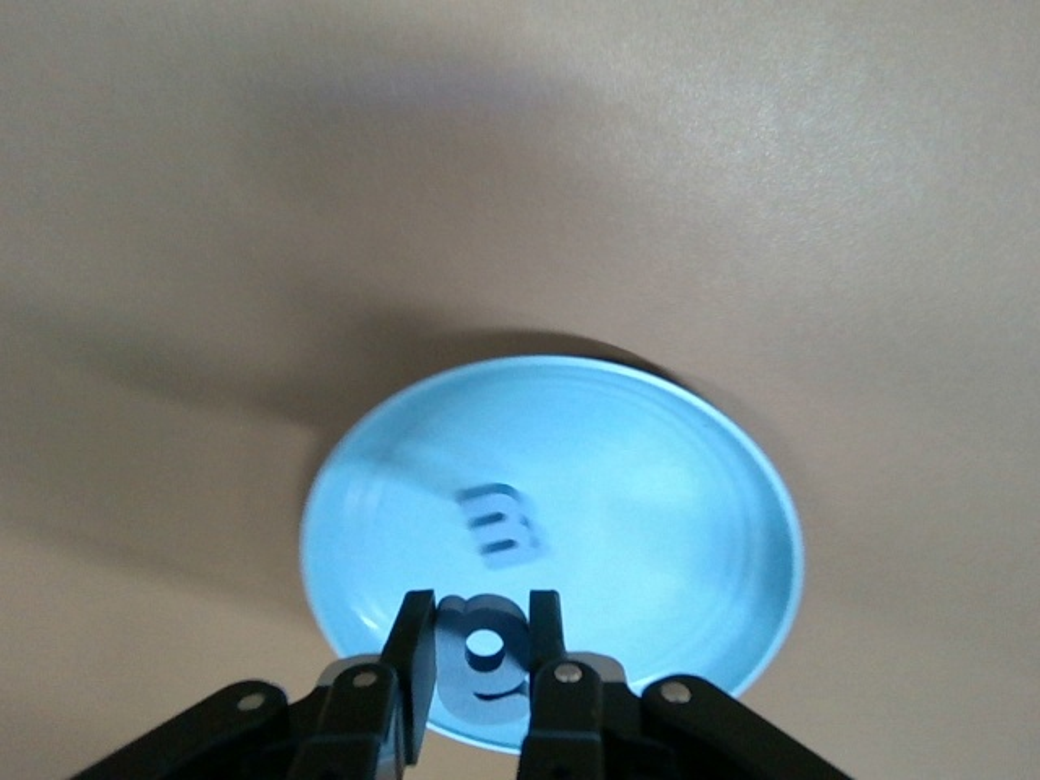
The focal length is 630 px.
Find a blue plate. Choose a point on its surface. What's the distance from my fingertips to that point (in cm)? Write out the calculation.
Where the fingertips would meet: at (482, 621), depth ~ 16.4 cm
Blue plate: at (511, 478), depth ~ 25.1 cm
Ahead = object depth - fingertip depth = 25.1 - 16.4 = 8.7 cm
Right of the fingertips ~ 0.6 cm
Down from the fingertips ~ -2.5 cm
Total distance = sqrt(ahead**2 + right**2 + down**2) = sqrt(8.7**2 + 0.6**2 + (-2.5)**2) = 9.1 cm
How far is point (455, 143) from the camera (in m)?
0.20
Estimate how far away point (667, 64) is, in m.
0.19
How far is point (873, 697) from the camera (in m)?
0.29
